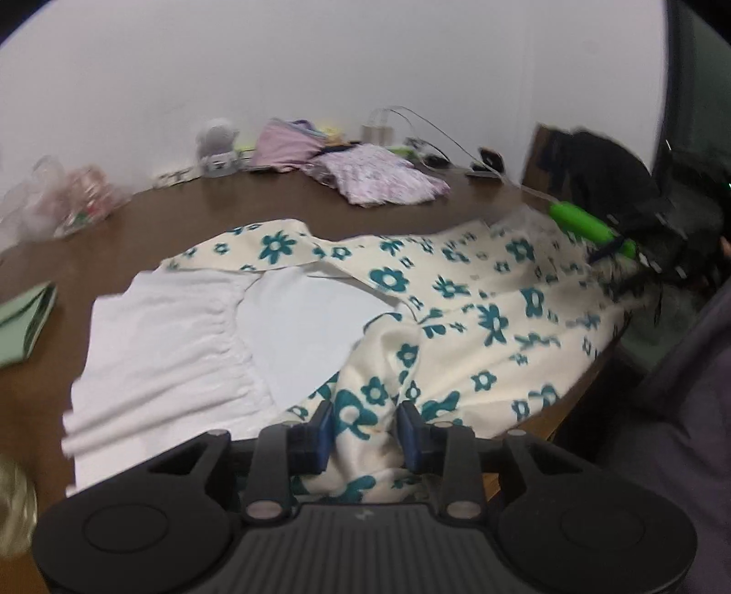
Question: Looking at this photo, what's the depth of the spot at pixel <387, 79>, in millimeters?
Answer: 770 mm.

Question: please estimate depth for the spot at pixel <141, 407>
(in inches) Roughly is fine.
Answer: 6 in.

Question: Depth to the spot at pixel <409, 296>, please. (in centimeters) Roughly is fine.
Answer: 25 cm.

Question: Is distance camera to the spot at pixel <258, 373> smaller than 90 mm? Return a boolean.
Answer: False

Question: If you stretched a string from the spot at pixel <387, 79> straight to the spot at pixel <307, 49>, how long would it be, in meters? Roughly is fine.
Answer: 0.26 m.

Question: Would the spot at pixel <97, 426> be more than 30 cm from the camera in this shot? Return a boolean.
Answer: False

